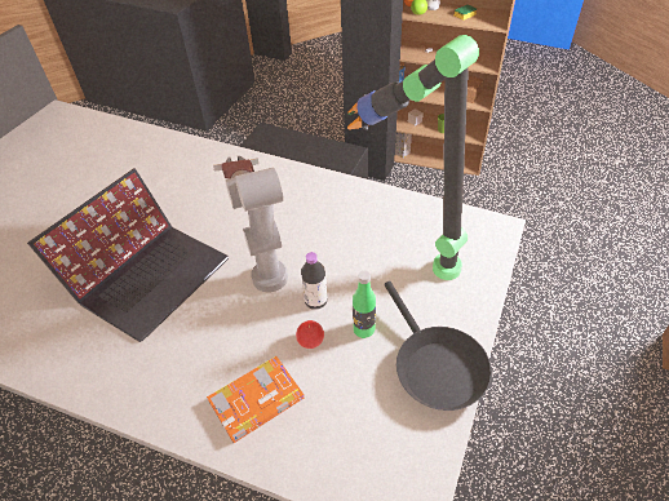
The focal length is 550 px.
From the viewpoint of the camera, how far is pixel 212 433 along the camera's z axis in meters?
1.313

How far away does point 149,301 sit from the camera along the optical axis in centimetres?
157.2

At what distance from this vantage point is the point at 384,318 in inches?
59.47

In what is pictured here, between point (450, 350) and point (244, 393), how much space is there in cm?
53.6

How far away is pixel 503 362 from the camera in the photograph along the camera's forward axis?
207.1 cm

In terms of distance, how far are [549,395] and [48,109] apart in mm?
2235

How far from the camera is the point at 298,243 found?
5.629 ft

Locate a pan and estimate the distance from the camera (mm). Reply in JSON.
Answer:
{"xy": [441, 364], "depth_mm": 1399}

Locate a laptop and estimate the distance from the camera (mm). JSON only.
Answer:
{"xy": [125, 257], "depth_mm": 1664}

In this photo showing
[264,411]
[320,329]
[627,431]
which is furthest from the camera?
[627,431]

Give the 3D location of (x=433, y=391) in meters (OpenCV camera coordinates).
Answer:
(0.249, 0.354, 1.349)

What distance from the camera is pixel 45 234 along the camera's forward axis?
1487mm

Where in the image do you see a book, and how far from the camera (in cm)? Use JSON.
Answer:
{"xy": [255, 398], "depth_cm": 134.2}

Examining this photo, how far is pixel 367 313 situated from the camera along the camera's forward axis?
1386 mm

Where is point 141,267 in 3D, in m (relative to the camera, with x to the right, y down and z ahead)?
(-0.563, 0.052, 1.656)

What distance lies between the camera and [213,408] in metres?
1.330

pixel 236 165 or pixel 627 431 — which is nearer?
pixel 236 165

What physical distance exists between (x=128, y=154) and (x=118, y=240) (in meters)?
0.532

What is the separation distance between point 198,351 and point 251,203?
497 millimetres

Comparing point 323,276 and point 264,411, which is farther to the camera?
point 323,276

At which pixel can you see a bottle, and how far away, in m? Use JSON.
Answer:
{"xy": [314, 282], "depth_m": 1.452}
